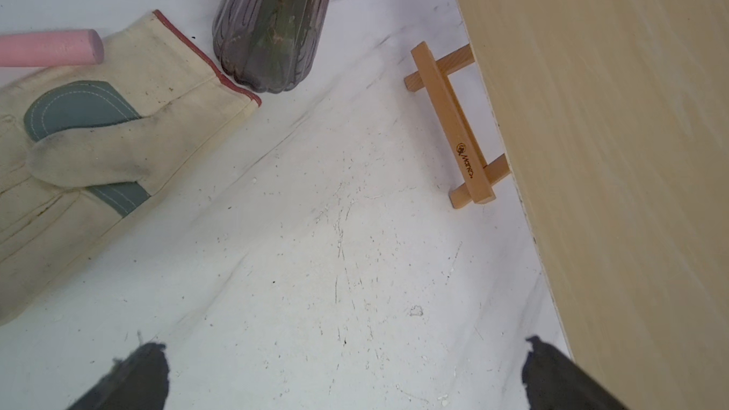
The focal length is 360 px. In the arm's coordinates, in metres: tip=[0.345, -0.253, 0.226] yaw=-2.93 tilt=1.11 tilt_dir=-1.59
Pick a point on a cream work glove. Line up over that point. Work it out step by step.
Cream work glove: at (40, 175)
Going straight down, the gripper lands at: (230, 397)
Gap right in the picture ≈ -0.150 m
Gap up in the picture ≈ 0.117 m
Picture right, in the arm's axes = (cos(yaw), sin(yaw)) = (cos(-2.93), sin(-2.93)) = (-0.978, -0.210)
Picture up, in the arm's axes = (-sin(yaw), cos(yaw)) = (0.210, -0.978)
Move = gap right × picture right + gap up × picture up = -0.150 × (-0.978, -0.210) + 0.117 × (0.210, -0.978) = (0.171, -0.083) m
Target = tip + move = (0.345, -0.253) + (0.171, -0.083) = (0.516, -0.336) m
Distance to move = √(0.171² + (-0.083)²) = 0.190 m
Already lined up (within 0.02 m)? 0.190 ≥ 0.02, so no
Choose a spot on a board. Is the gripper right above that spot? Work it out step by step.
Board: at (681, 120)
Going straight down, the gripper lands at: (230, 397)
Gap right in the picture ≈ 0.205 m
Gap up in the picture ≈ 0.128 m
Picture right, in the arm's axes = (cos(yaw), sin(yaw)) = (cos(-2.93), sin(-2.93)) = (-0.978, -0.210)
Picture up, in the arm's axes = (-sin(yaw), cos(yaw)) = (0.210, -0.978)
Move = gap right × picture right + gap up × picture up = 0.205 × (-0.978, -0.210) + 0.128 × (0.210, -0.978) = (-0.174, -0.168) m
Target = tip + move = (0.345, -0.253) + (-0.174, -0.168) = (0.171, -0.421) m
Distance to move = √((-0.174)² + (-0.168)²) = 0.242 m
Lined up (within 0.02 m)? 0.242 ≥ 0.02, so no
